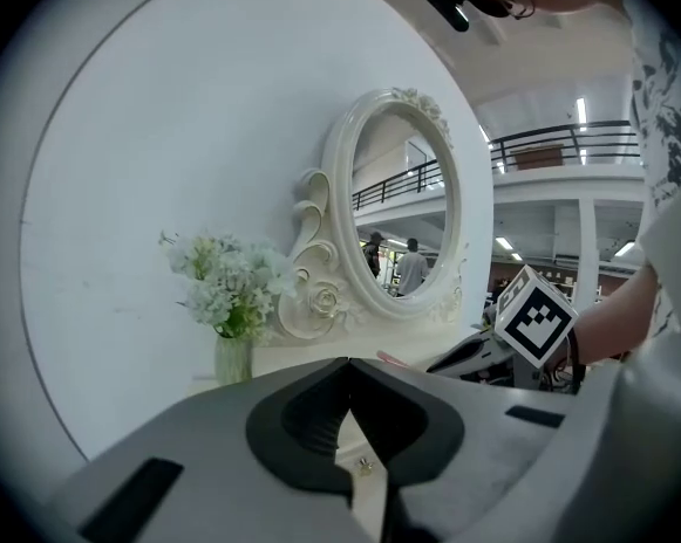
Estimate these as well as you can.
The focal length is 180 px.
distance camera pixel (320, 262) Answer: I'd estimate 323 millimeters.
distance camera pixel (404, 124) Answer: I'd estimate 440 millimeters.
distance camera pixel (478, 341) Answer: I'd estimate 193 millimeters.
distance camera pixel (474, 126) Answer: I'd estimate 734 millimeters.
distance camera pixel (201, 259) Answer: I'd estimate 163 millimeters.
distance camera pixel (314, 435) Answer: I'd estimate 70 millimeters.
